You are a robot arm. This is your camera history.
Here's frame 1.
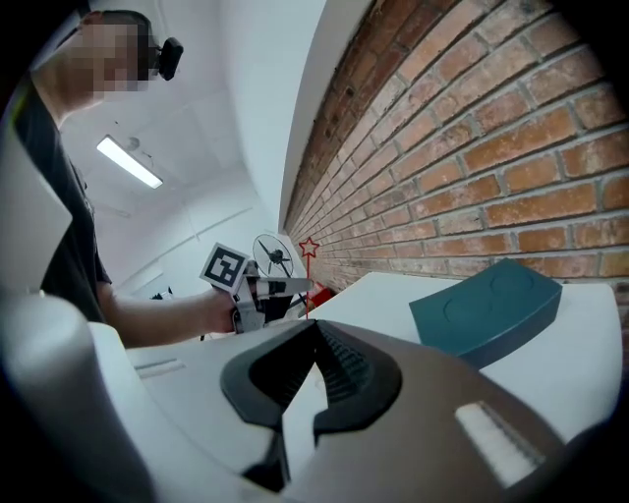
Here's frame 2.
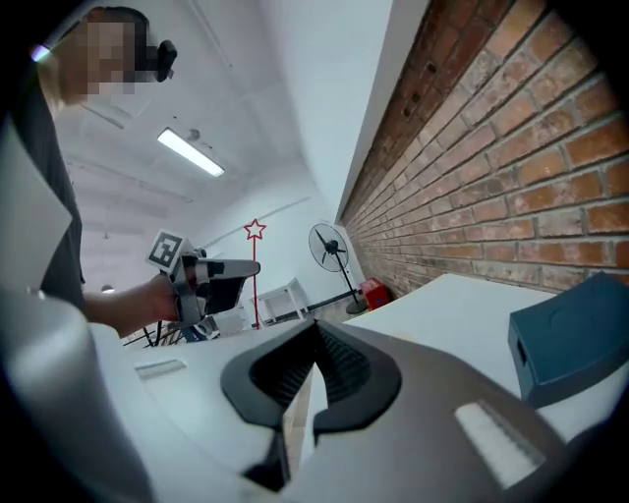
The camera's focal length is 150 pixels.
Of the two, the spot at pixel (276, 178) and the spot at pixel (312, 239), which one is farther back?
spot at pixel (276, 178)

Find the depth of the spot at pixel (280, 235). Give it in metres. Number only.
2.89

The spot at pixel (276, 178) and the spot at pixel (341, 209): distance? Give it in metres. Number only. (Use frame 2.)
1.83

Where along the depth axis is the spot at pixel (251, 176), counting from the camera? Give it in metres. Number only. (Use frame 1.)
2.45

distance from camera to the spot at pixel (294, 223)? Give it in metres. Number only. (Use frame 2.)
2.86

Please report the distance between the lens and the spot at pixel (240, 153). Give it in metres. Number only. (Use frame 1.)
2.35

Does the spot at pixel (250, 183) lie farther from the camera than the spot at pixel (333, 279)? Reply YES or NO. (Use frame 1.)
YES

